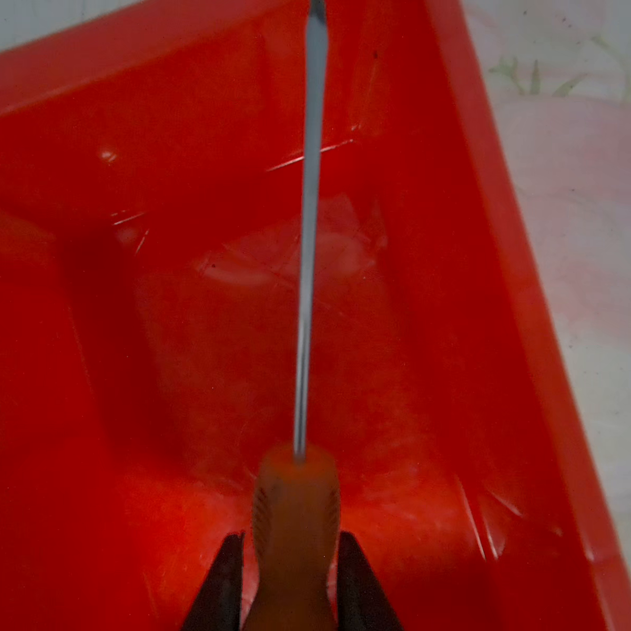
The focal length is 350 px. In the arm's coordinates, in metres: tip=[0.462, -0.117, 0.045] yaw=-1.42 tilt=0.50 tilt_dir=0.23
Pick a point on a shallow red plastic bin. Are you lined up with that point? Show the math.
Shallow red plastic bin: at (70, 200)
Spot straight below the gripper: (289, 492)
Error right in the picture ≈ -0.065 m
Error up in the picture ≈ 0.091 m
Picture right, in the arm's axes = (cos(yaw), sin(yaw)) = (cos(-1.42), sin(-1.42)) = (0.150, -0.989)
Picture up, in the arm's axes = (-sin(yaw), cos(yaw)) = (0.989, 0.150)
Move = error right × picture right + error up × picture up = -0.065 × (0.150, -0.989) + 0.091 × (0.989, 0.150) = (0.080, 0.078) m
New position = tip + move = (0.462, -0.117) + (0.080, 0.078) = (0.542, -0.039) m
Length of the move = √(0.080² + 0.078²) = 0.112 m
Lined up (within 0.02 m)? 0.112 ≥ 0.02, so no
